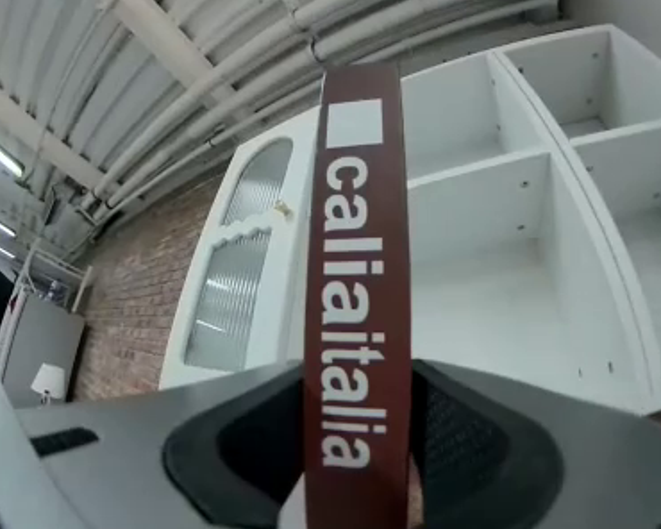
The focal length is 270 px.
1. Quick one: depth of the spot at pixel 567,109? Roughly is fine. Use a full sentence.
The spot at pixel 567,109 lies at roughly 0.43 m from the camera.
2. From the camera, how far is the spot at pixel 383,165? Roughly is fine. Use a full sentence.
The z-distance from the camera to the spot at pixel 383,165 is 0.09 m.
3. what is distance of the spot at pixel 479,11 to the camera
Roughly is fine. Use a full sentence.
Looking through the camera, the spot at pixel 479,11 is about 0.69 m away.
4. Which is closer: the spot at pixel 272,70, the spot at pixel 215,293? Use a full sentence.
Of the spot at pixel 272,70 and the spot at pixel 215,293, the lower depth value goes to the spot at pixel 215,293.
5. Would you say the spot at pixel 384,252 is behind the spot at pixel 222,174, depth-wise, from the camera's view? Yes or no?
No.
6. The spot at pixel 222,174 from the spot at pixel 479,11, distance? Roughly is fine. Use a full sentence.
The distance of the spot at pixel 222,174 from the spot at pixel 479,11 is about 1.55 m.
